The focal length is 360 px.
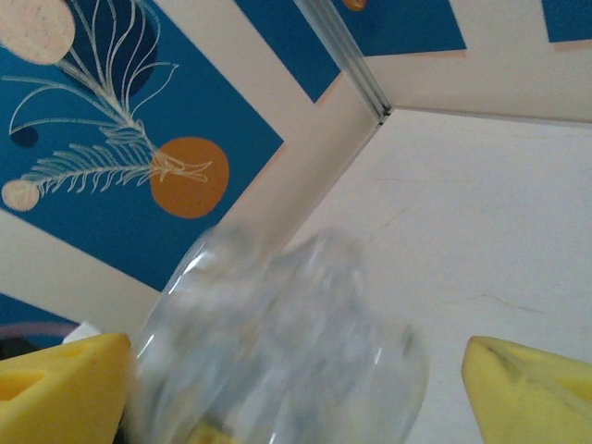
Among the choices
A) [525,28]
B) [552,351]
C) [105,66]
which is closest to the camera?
[552,351]

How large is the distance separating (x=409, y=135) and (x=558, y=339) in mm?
468

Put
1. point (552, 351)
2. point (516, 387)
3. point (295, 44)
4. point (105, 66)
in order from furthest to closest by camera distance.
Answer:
point (295, 44) → point (105, 66) → point (552, 351) → point (516, 387)

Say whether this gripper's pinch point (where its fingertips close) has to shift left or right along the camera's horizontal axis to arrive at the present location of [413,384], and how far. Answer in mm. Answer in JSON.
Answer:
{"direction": "right", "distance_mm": 156}

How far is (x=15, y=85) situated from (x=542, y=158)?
0.791 meters

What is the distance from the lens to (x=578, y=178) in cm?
49.4

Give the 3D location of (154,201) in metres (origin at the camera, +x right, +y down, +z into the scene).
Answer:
(-0.262, -0.039, 0.681)

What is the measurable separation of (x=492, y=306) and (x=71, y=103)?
68.8cm

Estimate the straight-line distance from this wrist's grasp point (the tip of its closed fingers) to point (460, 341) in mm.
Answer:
452

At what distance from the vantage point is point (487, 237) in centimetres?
52.7

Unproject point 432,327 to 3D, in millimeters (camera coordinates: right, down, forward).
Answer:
(192, 147, 503)

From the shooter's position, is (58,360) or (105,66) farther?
(105,66)

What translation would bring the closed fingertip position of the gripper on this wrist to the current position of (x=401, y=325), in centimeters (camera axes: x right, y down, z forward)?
(15.7, 11.8, 43.9)

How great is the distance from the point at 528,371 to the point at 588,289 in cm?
45.8

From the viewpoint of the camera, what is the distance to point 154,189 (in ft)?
2.214

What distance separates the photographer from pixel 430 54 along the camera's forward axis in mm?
650

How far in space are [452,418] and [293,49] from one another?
68.8 cm

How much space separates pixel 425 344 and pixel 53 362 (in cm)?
50.1

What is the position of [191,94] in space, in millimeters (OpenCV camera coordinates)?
(-186, -232, 660)

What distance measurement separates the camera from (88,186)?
2.022ft

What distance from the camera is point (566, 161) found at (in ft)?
1.696

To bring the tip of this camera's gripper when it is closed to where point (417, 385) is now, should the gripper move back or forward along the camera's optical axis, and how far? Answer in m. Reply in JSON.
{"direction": "forward", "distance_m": 0.378}

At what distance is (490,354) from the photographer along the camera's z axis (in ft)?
0.268

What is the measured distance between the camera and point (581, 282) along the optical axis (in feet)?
1.396

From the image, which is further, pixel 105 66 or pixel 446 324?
pixel 105 66

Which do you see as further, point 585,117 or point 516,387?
point 585,117

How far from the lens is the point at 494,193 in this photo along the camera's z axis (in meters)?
0.559
